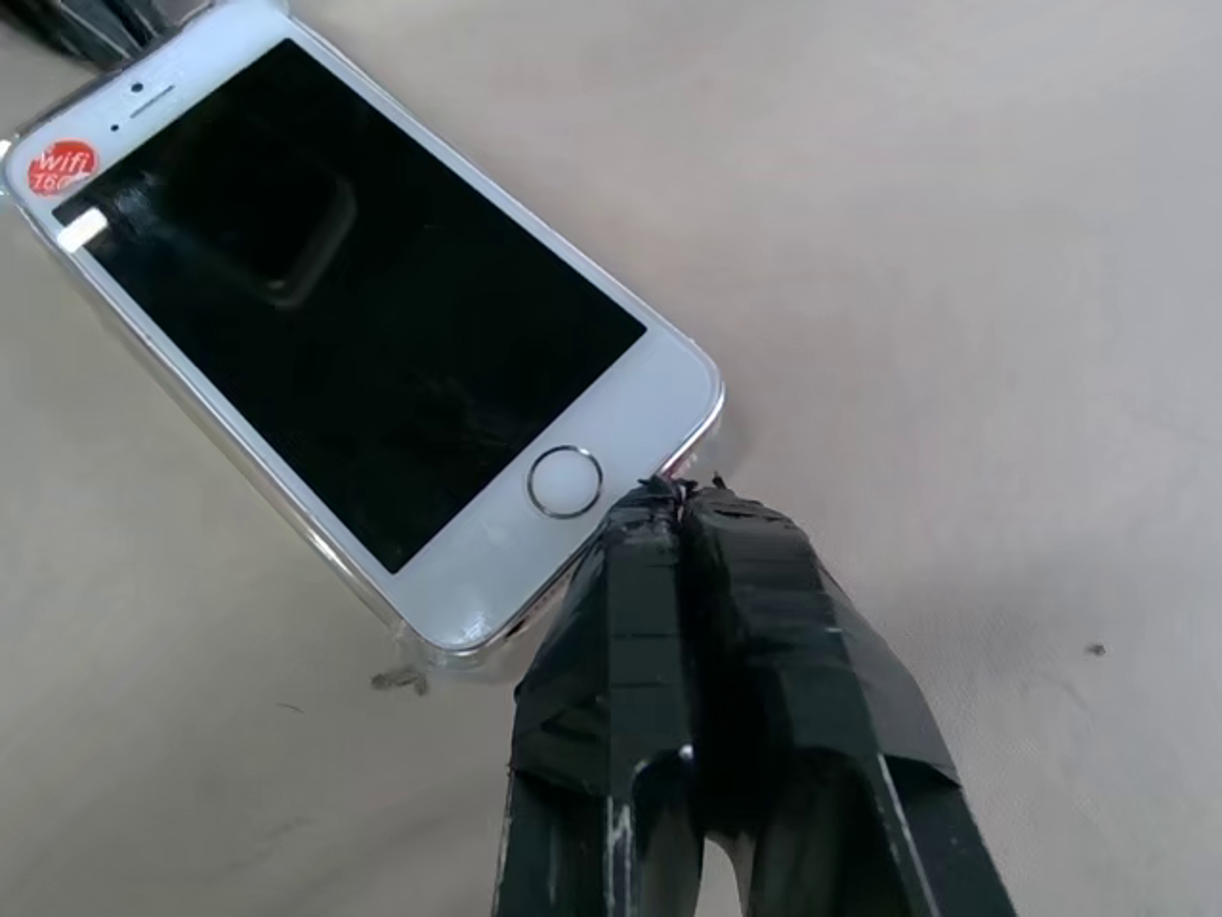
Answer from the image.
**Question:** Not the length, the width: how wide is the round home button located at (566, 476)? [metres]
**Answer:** 0.010 metres

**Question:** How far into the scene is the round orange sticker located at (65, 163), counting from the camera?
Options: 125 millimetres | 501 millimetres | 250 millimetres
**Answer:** 125 millimetres

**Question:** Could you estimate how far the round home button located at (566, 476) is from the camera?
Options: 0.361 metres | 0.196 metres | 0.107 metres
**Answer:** 0.107 metres

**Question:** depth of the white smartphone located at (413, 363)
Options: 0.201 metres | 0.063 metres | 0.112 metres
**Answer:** 0.112 metres

